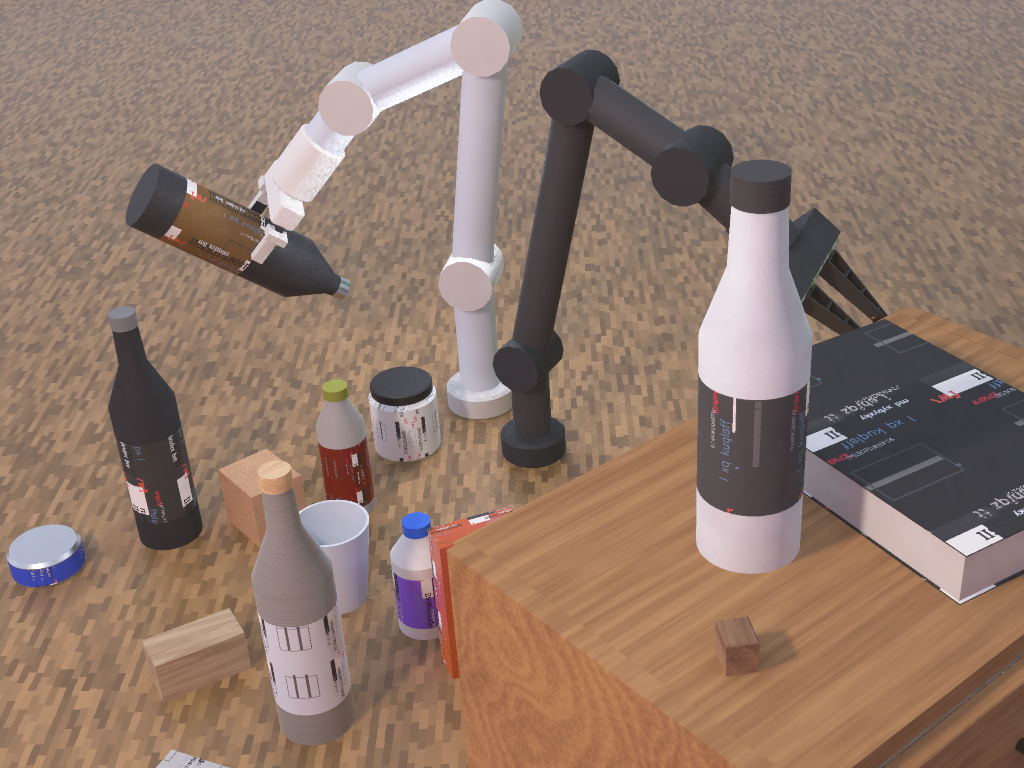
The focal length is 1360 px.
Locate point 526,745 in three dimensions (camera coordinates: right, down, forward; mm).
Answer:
(9, 217, 816)

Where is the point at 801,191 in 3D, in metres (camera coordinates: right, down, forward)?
(0.523, -0.348, 2.458)

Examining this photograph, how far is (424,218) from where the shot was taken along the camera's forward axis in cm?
245.1

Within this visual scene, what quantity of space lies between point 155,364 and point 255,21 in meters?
1.91

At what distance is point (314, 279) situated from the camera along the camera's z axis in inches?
72.62

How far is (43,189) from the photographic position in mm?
2687

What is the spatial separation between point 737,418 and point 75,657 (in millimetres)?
994

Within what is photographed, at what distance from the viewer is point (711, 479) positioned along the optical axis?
0.75m

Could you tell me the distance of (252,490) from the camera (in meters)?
1.59

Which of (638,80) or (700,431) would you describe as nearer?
(700,431)

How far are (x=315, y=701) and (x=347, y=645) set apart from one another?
0.15 m

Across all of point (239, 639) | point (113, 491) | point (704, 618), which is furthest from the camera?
point (113, 491)

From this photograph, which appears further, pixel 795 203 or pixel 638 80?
pixel 638 80

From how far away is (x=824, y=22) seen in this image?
336.4 cm

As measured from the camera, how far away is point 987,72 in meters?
2.97

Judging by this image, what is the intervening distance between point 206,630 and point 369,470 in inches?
12.29

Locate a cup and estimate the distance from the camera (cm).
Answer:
(344, 555), 145.8 cm

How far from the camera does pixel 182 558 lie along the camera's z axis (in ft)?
5.29
